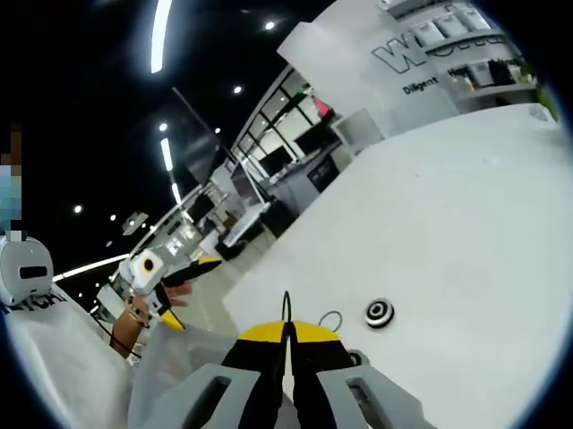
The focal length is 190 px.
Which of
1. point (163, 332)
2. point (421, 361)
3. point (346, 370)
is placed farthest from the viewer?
point (163, 332)

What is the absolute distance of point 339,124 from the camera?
1.57 meters

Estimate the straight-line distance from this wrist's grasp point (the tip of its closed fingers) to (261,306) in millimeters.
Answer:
347

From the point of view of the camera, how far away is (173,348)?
0.25 meters

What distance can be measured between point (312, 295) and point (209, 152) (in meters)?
0.62

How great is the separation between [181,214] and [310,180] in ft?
14.14

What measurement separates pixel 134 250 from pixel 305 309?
20.110 ft

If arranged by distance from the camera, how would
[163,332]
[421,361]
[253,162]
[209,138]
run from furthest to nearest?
[253,162] → [209,138] → [163,332] → [421,361]

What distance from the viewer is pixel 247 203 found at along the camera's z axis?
100.5cm

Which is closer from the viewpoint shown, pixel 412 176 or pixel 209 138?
pixel 412 176

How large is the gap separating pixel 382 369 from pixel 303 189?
2314 millimetres

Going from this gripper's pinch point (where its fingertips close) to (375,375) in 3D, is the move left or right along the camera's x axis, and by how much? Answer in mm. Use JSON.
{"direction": "right", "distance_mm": 26}

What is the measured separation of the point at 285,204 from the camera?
2.77 m

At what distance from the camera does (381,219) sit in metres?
0.41

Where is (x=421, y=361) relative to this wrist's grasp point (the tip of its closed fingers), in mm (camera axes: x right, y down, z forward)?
(145, 88, 7)

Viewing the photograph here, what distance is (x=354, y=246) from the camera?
39.8cm

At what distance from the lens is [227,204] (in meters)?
4.47

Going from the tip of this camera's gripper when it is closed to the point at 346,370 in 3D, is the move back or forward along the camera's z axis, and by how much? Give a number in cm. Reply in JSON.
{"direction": "back", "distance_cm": 7.4}

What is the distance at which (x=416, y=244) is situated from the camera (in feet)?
0.91

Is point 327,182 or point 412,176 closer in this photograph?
point 412,176

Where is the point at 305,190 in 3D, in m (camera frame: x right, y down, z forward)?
(0.216, -0.477, 2.360)

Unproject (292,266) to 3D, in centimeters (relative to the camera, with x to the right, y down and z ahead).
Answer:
(1.0, 10.4, 50.6)

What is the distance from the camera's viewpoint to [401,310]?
0.21 meters

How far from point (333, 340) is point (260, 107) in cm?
440.1

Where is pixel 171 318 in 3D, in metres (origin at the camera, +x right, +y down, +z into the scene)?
(-0.185, 0.142, 0.232)

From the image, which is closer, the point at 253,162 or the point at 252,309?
the point at 252,309

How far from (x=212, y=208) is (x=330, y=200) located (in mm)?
3314
